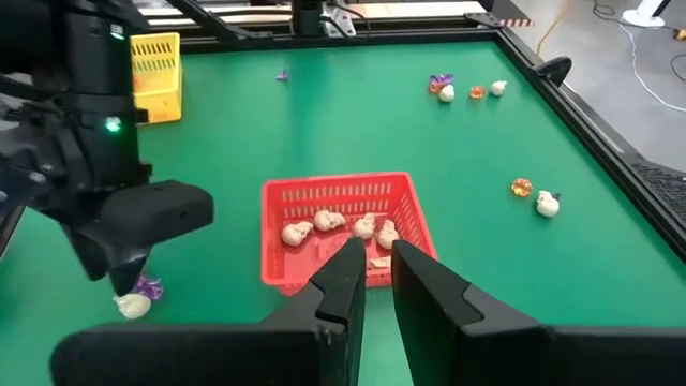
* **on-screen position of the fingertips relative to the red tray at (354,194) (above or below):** below
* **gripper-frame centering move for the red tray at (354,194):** left 0.4 cm / down 7.6 cm
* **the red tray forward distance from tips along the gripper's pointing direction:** 25.5 cm
